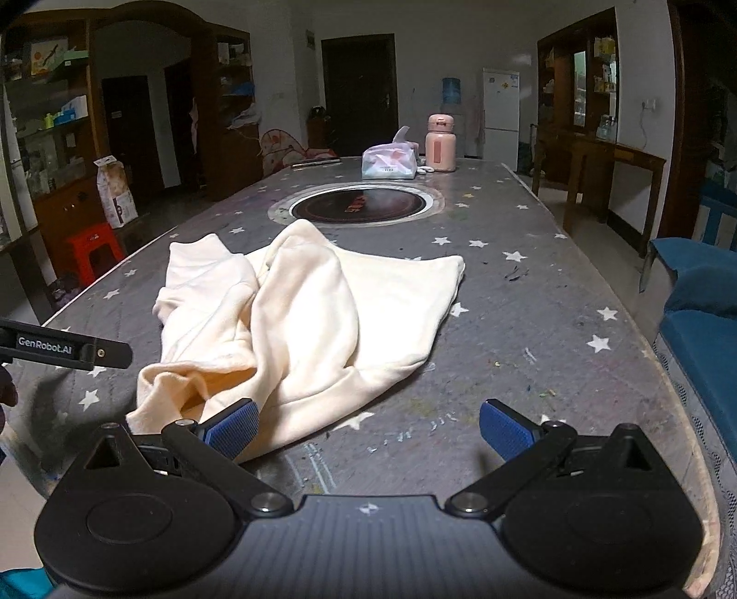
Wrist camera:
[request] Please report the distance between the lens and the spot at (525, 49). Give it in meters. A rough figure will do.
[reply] 3.2 metres from the camera.
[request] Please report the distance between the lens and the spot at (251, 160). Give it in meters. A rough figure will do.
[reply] 3.7 metres from the camera.
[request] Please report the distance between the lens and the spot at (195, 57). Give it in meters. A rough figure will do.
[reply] 2.6 metres from the camera.
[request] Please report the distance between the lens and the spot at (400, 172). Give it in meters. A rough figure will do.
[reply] 0.7 metres from the camera.
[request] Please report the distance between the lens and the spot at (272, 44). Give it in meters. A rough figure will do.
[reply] 3.1 metres from the camera.
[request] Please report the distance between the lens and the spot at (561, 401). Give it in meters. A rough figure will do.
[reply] 0.2 metres from the camera.
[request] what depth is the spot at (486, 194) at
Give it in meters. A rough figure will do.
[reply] I'd say 0.6 metres.
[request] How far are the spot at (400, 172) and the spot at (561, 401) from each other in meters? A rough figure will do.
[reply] Looks like 0.6 metres.
